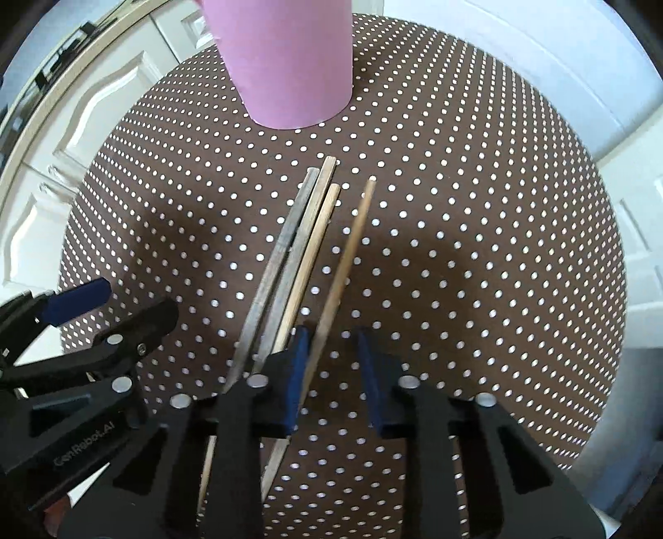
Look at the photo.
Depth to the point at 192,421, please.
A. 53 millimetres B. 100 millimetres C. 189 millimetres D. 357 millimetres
A

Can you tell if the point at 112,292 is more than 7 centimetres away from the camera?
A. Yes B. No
A

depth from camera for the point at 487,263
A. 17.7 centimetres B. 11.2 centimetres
B

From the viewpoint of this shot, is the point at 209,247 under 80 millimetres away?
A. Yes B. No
B

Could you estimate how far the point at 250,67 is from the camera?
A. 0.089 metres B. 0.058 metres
A

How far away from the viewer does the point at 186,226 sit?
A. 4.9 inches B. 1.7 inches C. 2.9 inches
A

